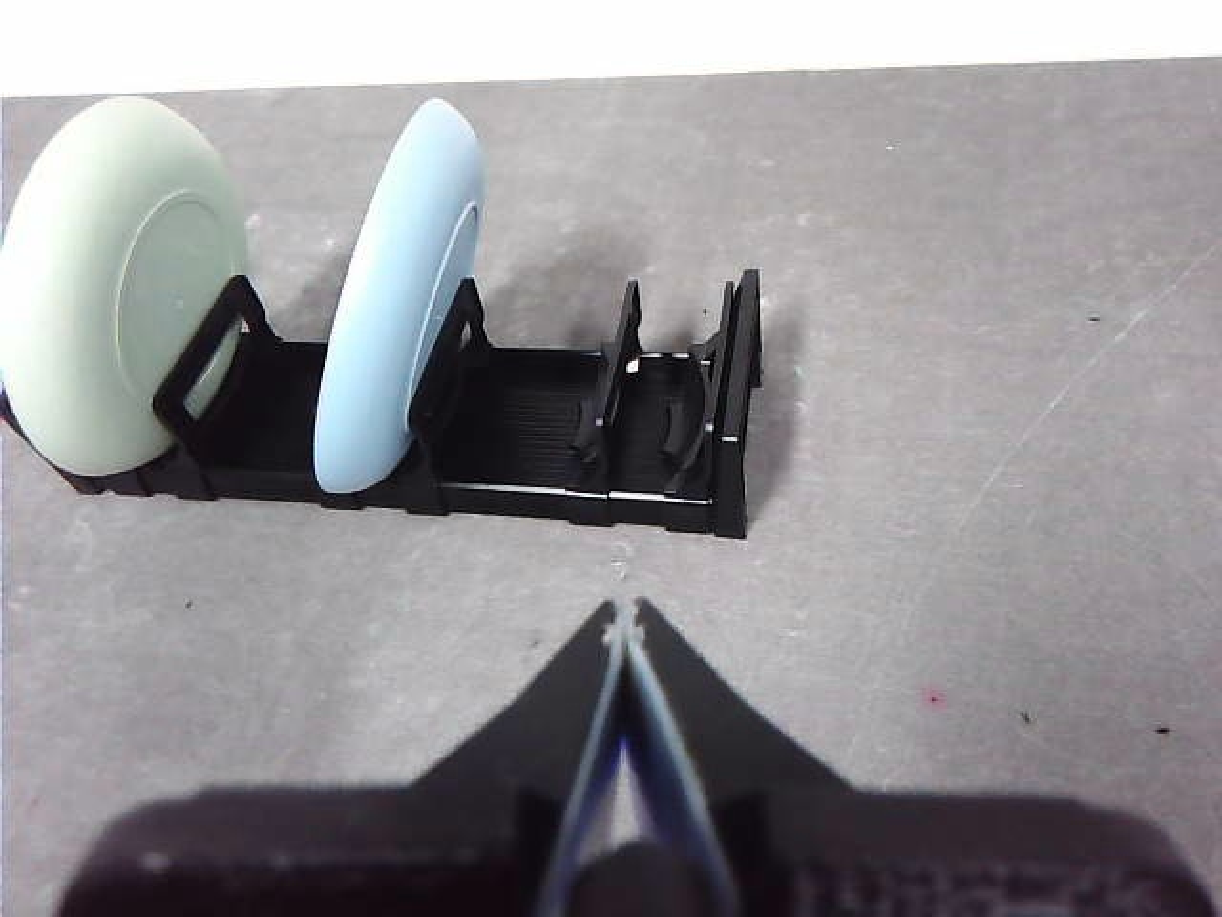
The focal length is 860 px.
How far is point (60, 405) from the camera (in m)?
0.395
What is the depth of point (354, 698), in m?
0.414
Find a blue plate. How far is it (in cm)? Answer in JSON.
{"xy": [413, 256], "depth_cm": 35.1}
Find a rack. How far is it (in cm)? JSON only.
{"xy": [634, 453], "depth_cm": 47.6}
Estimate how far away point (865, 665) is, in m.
0.391
